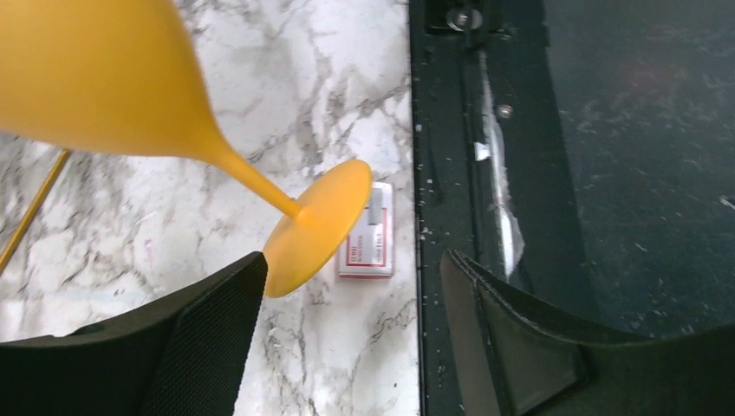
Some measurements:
please estimate depth for pixel column 67, row 211
1: 0.273 m
2: 0.164 m
1
Along the viewing direction, how far away is pixel column 660, row 282?
1: 0.132 m
2: 0.064 m
3: 0.273 m
3
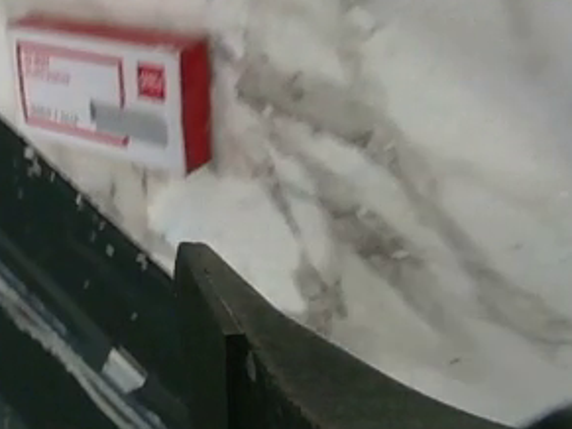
please estimate depth for pixel column 323, row 237
1: 0.521 m
2: 0.247 m
2
Along the viewing direction, how far away is pixel column 284, row 164?
1: 0.243 m
2: 0.076 m
3: 0.136 m
1
